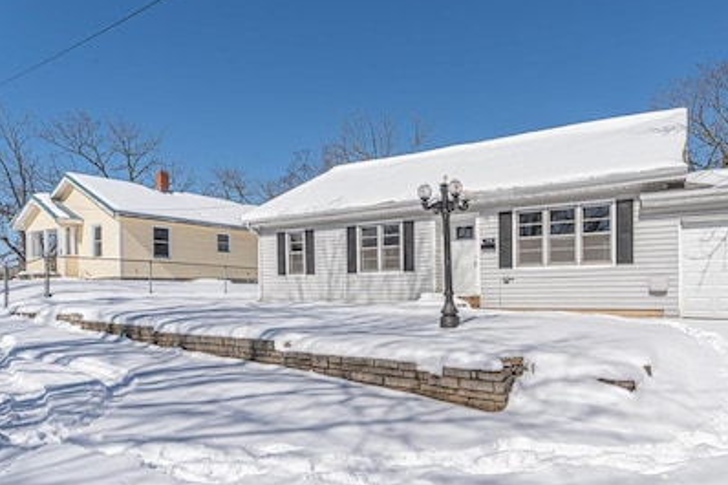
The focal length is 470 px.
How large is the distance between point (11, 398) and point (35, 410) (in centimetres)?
73

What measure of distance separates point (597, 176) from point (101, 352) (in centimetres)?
910

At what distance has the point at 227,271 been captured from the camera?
79.3ft

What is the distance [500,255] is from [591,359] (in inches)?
254

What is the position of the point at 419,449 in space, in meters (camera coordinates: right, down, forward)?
(0.41, 1.51, 3.23)

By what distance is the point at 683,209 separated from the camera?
8369 mm

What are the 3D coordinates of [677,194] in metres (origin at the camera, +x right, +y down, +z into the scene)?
(6.06, -0.92, 8.31)

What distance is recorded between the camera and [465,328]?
6193 millimetres

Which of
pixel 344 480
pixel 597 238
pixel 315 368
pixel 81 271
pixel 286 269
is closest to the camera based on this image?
pixel 344 480

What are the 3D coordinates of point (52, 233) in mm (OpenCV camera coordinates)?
(-13706, -188, 23624)

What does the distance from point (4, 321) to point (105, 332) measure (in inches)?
128

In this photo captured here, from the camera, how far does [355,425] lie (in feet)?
12.2

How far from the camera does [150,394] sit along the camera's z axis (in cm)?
495

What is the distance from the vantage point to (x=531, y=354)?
4.30m

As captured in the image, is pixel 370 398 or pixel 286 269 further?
pixel 286 269

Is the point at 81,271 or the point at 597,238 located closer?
the point at 597,238

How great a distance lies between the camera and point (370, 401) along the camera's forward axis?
4.32 meters

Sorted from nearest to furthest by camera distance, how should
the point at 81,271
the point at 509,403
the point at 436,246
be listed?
the point at 509,403 → the point at 436,246 → the point at 81,271

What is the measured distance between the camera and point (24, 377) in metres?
5.87

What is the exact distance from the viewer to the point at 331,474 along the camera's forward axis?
2902 millimetres

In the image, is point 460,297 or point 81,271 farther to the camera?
point 81,271

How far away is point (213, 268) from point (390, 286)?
45.6 ft

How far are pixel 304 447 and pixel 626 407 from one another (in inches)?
107
